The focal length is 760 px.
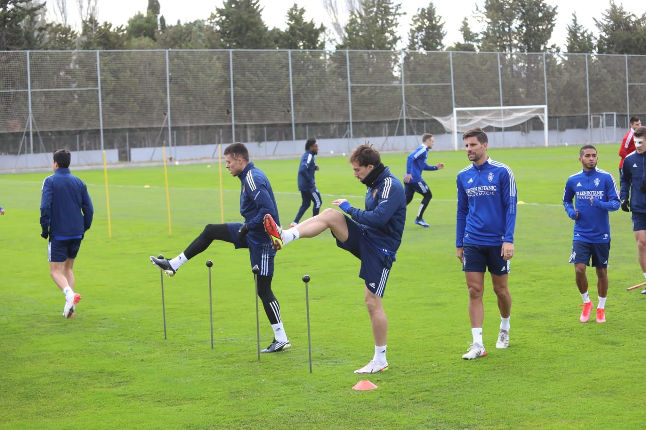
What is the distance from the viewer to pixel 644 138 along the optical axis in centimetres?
968

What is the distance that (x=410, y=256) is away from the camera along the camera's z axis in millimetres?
13781

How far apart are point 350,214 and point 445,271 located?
5.79m

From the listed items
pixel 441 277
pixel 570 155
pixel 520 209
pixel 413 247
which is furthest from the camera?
pixel 570 155

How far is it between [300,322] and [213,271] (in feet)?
12.9

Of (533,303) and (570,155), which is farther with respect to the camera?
(570,155)

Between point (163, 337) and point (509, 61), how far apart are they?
64080 mm

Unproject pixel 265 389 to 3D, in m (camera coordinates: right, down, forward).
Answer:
(-0.51, 1.55, 6.80)

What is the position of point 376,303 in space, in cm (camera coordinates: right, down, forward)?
(49, 81, 696)

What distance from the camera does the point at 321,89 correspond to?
62000 mm

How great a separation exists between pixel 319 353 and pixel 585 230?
3.35 m

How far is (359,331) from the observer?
8734 millimetres

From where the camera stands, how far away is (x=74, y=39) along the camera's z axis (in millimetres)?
66500

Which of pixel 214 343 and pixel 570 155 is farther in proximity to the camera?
pixel 570 155

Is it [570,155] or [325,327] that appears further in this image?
[570,155]

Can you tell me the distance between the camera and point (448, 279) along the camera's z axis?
11586 mm

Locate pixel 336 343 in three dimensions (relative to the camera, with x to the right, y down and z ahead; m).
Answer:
(0.14, 1.39, 8.27)

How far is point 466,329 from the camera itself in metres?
8.60

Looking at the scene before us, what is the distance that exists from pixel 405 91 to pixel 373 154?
5860 centimetres

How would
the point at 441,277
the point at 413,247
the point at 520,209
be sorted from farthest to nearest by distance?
the point at 520,209, the point at 413,247, the point at 441,277

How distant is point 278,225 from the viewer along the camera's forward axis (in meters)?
7.42

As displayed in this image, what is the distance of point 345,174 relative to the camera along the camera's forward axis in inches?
1410

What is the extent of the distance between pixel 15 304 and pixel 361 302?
4.86 metres
